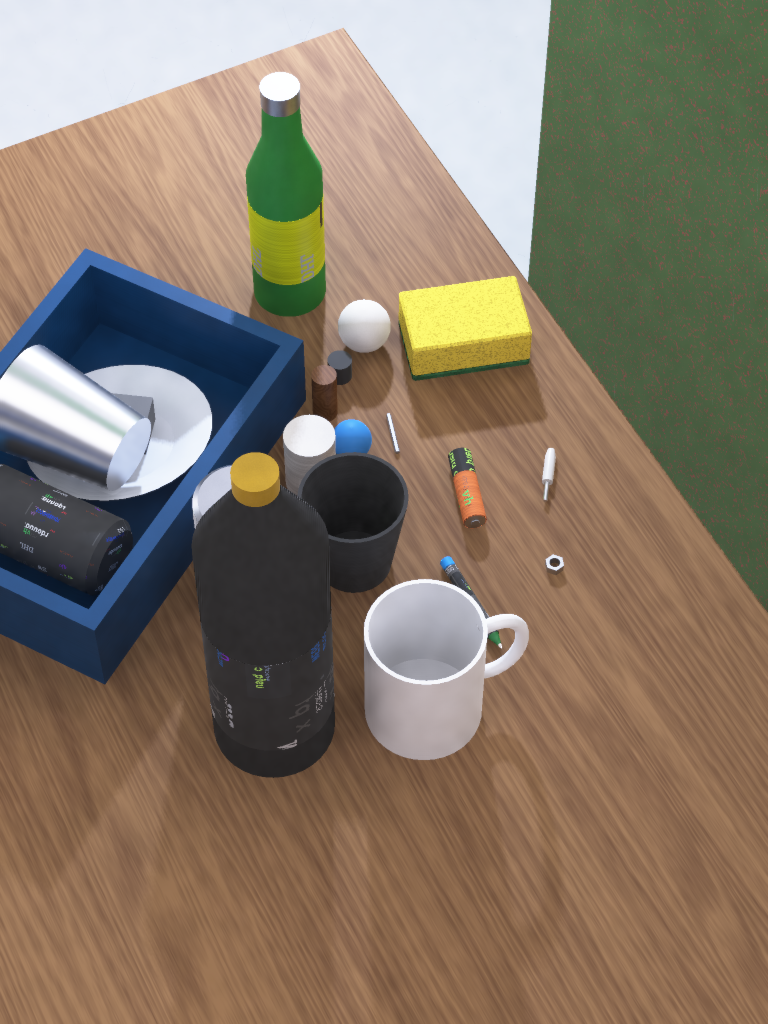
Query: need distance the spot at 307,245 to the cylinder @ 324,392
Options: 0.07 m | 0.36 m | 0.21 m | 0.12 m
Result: 0.12 m
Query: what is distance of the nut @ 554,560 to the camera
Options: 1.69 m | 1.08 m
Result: 1.69 m
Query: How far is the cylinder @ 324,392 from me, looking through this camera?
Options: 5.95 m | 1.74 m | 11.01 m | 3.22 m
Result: 1.74 m
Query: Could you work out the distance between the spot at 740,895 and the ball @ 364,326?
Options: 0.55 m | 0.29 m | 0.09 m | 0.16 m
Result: 0.55 m
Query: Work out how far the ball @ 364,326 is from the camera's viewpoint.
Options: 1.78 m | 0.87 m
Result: 1.78 m
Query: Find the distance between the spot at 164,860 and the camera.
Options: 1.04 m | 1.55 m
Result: 1.55 m
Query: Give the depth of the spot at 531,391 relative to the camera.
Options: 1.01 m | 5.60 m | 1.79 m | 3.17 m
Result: 1.79 m
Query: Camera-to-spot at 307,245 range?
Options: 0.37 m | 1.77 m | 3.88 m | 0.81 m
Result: 1.77 m
